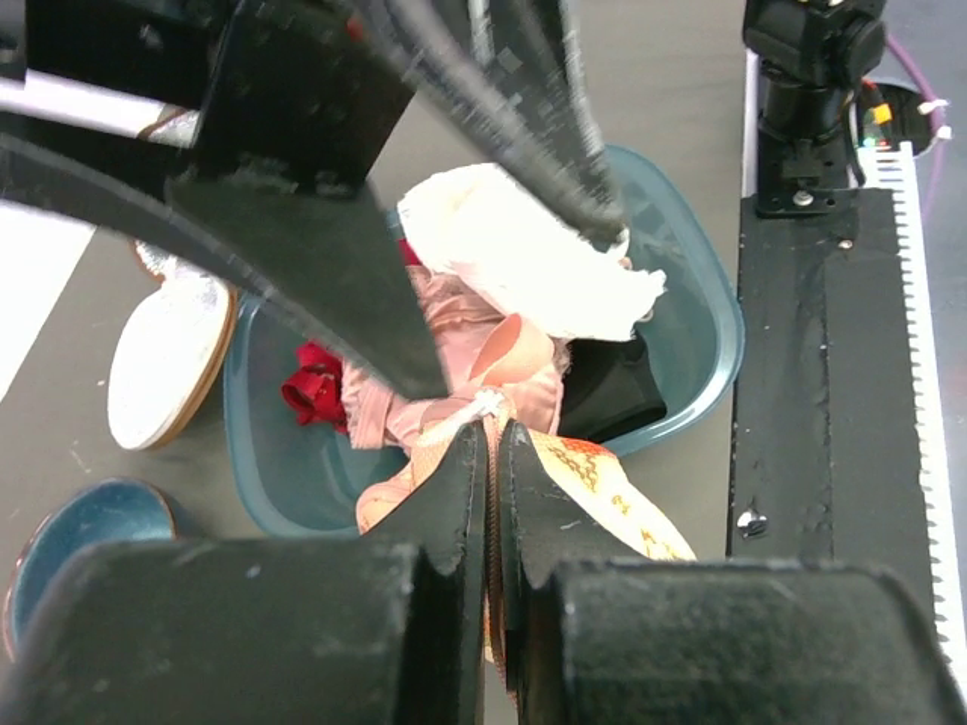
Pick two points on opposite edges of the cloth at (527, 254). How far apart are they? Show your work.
Actual size ≈ 18.3 cm
Endpoints: (412, 189), (640, 319)
Apparent size = √((640 − 412)² + (319 − 189)²) = 262 px
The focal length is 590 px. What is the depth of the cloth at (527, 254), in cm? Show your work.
Distance = focal length × actual size / apparent size = 590 × 18.3 / 262 = 41.2 cm
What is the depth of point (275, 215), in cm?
14.8
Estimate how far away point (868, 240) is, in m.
0.448
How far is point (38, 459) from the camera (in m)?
0.560
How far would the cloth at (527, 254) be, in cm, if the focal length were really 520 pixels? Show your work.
Distance = focal length × actual size / apparent size = 520 × 18.3 / 262 = 36.3 cm
